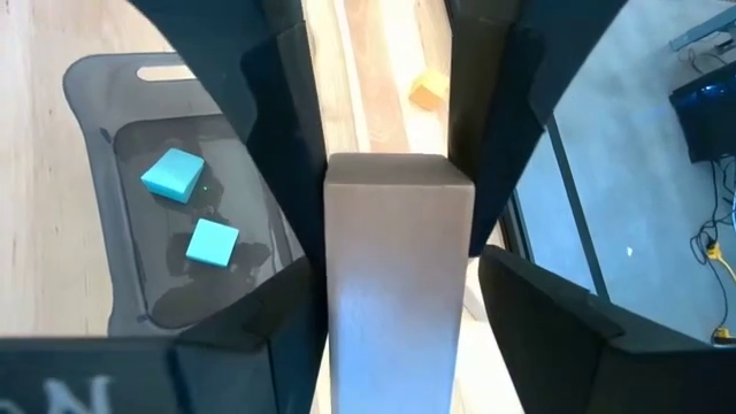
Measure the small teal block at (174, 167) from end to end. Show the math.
Actual size ≈ 4.0 cm
Opposite edges: (162, 194), (182, 150)
Size in pixels = √((182 − 162)² + (194 − 150)²) = 48 px
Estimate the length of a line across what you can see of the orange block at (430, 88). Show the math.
Actual size ≈ 4.1 cm
Opposite edges: (421, 107), (438, 73)
Size in pixels = √((438 − 421)² + (107 − 73)²) = 38 px
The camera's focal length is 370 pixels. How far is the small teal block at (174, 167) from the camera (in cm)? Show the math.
Depth = focal length × actual size / size in pixels = 370 × 4.0 / 48 = 30.8 cm
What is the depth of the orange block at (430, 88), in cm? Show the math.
Depth = focal length × actual size / size in pixels = 370 × 4.1 / 38 = 39.9 cm
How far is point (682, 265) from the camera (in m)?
1.988
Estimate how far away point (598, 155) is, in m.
1.918
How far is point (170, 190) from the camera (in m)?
0.281
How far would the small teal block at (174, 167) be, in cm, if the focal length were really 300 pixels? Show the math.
Depth = focal length × actual size / size in pixels = 300 × 4.0 / 48 = 25.0 cm
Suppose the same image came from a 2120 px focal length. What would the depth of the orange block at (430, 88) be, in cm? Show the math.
Depth = focal length × actual size / size in pixels = 2120 × 4.1 / 38 = 228.7 cm
